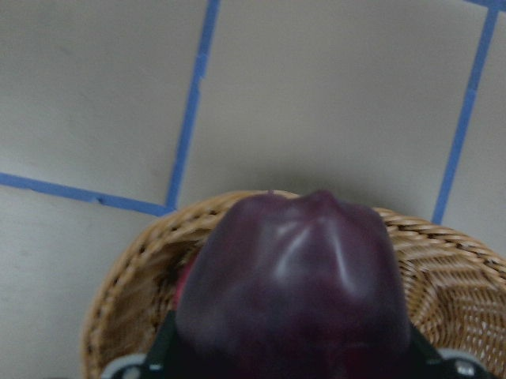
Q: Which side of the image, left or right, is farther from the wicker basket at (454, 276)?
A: left
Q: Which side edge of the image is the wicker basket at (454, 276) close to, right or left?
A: right
